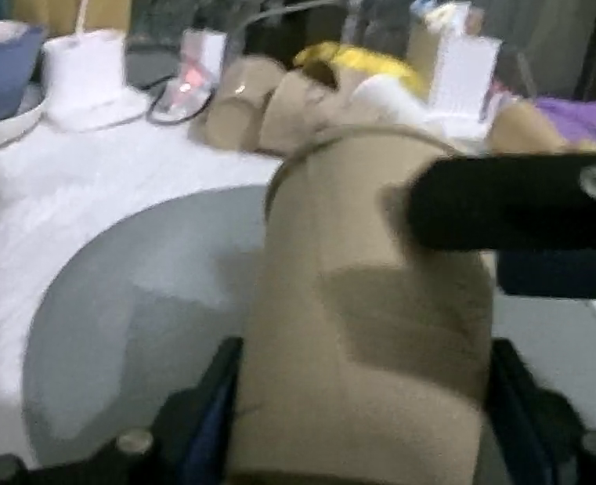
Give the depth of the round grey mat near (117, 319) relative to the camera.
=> Its depth is about 0.211 meters.
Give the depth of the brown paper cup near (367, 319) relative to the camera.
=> Its depth is about 0.091 meters.
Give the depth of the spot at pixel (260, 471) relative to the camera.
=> Its depth is about 0.084 meters.
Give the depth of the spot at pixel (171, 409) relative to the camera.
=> Its depth is about 0.094 meters.
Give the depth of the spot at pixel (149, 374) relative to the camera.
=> Its depth is about 0.186 meters.
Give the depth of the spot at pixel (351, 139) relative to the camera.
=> Its depth is about 0.117 meters.
